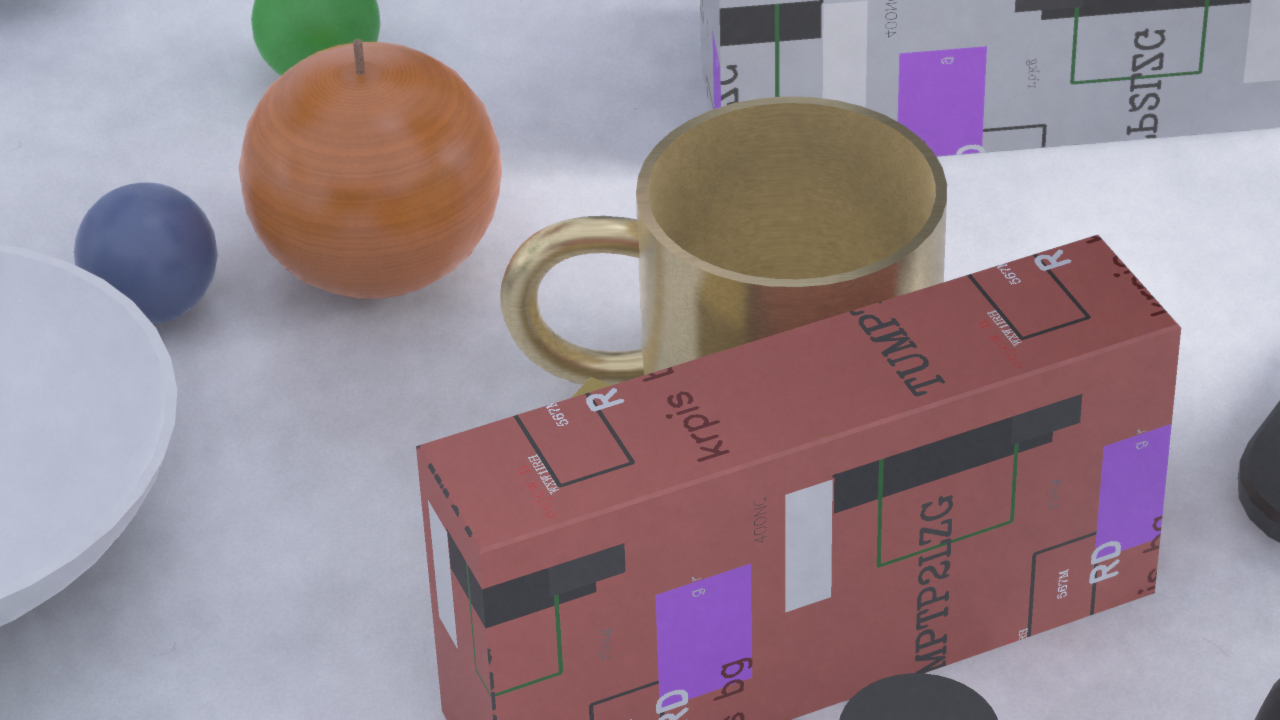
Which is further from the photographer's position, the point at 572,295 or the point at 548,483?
the point at 572,295

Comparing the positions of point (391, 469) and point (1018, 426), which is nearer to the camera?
point (1018, 426)

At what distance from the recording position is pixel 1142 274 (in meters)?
0.945

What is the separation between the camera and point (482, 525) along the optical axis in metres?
0.744

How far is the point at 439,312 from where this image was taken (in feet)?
3.088

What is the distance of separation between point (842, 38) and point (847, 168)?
8.0cm

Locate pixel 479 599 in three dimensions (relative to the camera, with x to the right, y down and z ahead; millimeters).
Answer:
(-36, 54, 750)

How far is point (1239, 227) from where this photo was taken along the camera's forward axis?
0.960m

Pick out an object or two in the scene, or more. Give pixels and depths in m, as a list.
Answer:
- ball (149, 248): 0.914 m

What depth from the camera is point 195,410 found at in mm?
912

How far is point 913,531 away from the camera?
0.794 meters

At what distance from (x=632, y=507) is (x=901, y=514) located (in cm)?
7.5

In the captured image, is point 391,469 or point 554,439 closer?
point 554,439

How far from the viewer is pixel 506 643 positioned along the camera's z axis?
2.489 feet

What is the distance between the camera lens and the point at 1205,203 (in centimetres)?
96.9

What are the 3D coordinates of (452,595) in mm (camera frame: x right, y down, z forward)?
(-44, 55, 775)

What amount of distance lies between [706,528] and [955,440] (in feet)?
0.211

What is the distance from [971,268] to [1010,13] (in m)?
0.075
